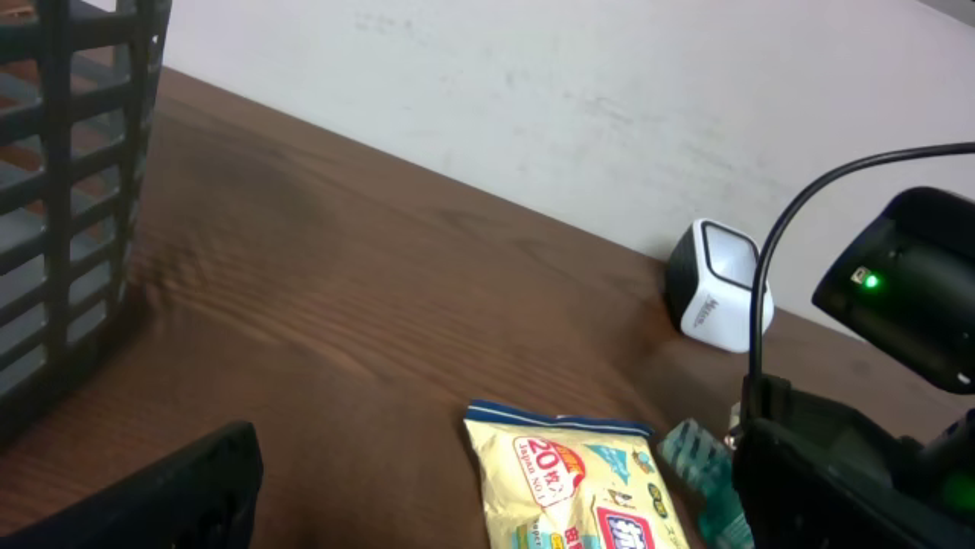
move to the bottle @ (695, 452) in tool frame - Right 5.3 inches; down 6.8 inches; forward 6.6 inches.
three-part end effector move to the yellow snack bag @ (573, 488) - Right 1.7 inches; down 5.5 inches; forward 4.4 inches.
